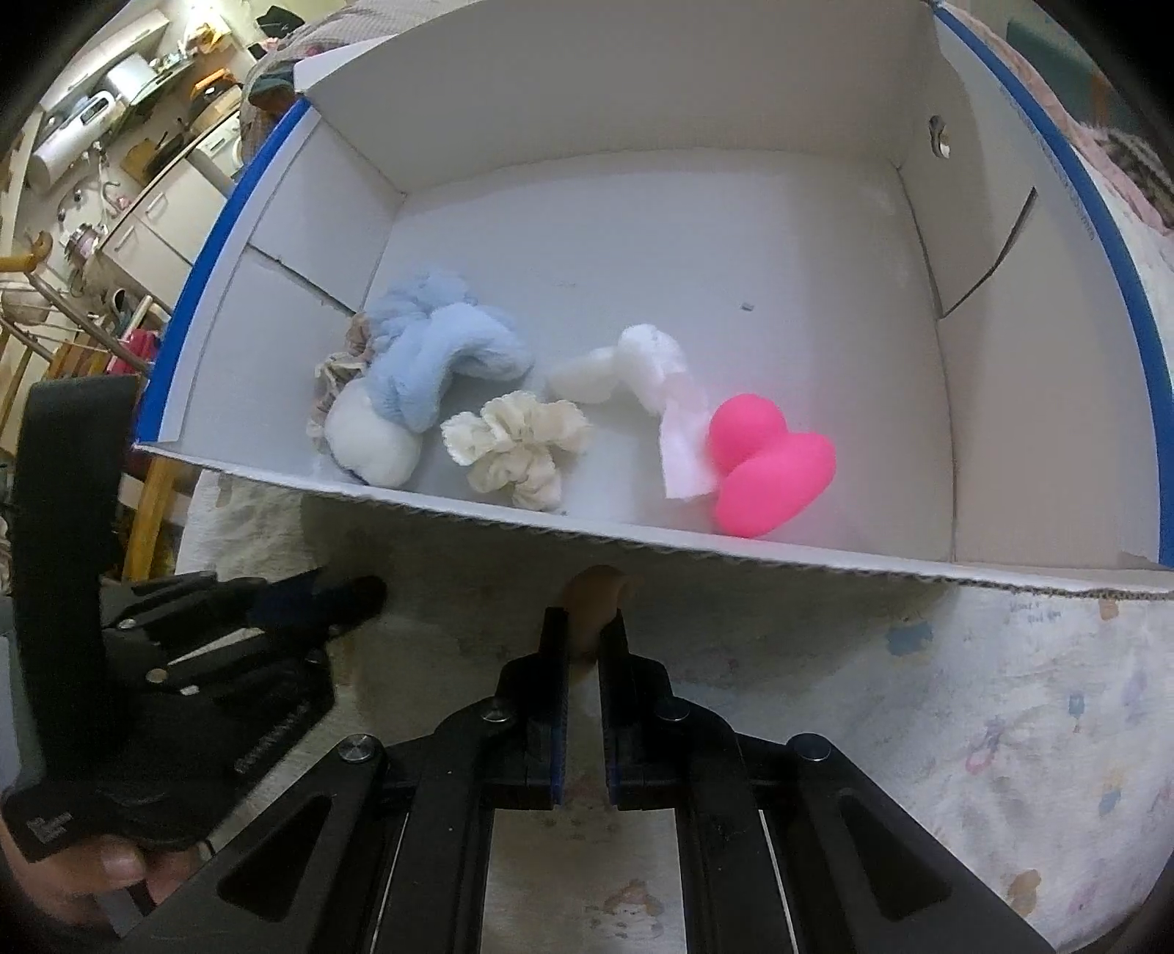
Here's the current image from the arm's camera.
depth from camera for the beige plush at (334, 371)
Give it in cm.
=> The depth is 18.8 centimeters.
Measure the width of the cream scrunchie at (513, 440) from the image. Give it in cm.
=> About 4.3 centimeters.
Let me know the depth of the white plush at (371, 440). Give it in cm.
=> 15.6 centimeters or so.
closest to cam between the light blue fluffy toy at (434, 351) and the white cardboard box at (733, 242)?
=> The light blue fluffy toy is the nearer one.
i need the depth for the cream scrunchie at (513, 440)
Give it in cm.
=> Somewhere near 15.2 centimeters.
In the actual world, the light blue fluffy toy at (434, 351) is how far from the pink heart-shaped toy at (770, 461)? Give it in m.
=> approx 0.120 meters
